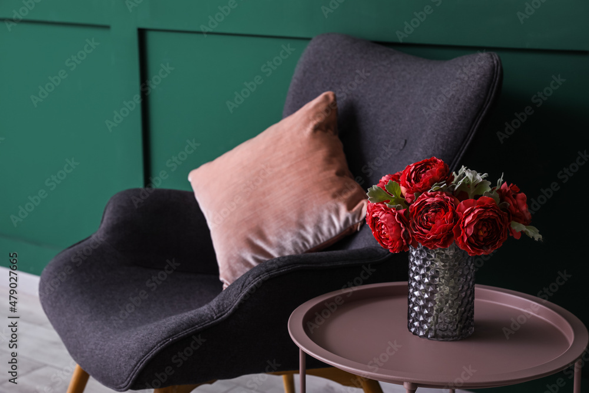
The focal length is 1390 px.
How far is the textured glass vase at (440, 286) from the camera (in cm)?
198.6
